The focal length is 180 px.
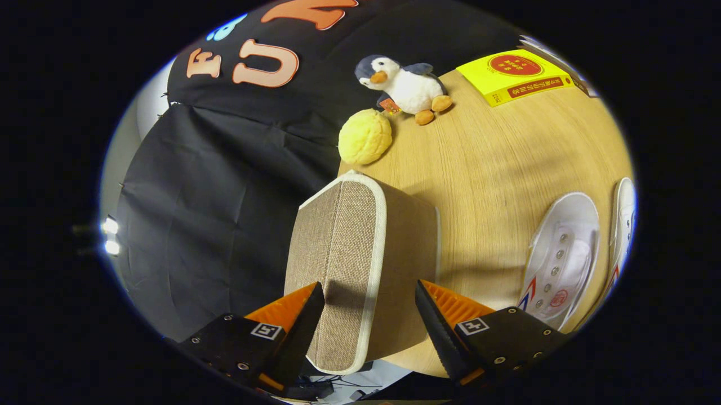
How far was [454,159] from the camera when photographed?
0.966 feet

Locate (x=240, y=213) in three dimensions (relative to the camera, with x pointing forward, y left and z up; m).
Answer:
(0.749, 0.614, -0.020)

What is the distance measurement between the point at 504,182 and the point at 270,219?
93.3 centimetres

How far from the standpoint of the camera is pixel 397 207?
0.20 m

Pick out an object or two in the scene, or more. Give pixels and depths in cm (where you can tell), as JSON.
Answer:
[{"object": "toy penguin", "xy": [403, 84], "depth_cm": 29.5}, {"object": "yellow book", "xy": [515, 74]}, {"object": "desk", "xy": [495, 163], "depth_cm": 22.7}, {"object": "fabric storage box", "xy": [360, 264], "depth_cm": 16.2}, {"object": "yellow round plush", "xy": [365, 136], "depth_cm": 39.8}]

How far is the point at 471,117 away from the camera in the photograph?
27.5 centimetres

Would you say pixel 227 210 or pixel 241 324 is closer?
pixel 241 324

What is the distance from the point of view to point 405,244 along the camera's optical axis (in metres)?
0.20

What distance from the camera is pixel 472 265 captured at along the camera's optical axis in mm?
220

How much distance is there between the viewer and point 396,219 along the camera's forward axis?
19.1cm

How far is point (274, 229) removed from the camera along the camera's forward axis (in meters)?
0.84

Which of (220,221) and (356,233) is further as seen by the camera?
(220,221)

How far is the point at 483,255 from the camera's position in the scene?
21.1 cm

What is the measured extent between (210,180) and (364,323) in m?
0.98

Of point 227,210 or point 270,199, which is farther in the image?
point 270,199

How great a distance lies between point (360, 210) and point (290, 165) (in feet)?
2.88

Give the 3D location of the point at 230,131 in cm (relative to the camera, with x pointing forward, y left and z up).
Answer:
(71.8, 74.9, 49.1)

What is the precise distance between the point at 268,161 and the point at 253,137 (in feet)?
0.60
